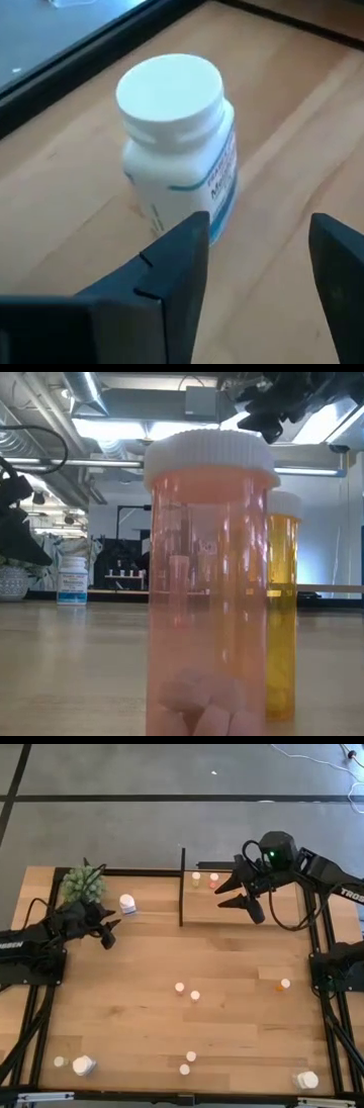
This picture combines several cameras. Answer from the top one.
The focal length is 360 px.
**Determine the left-right offset of the white bottle at column 177, row 143 from the fingertips.**
left 1.1 inches

**How far ahead along the tool axis is the white bottle at column 177, row 143 from the TCP?**
around 1.1 inches

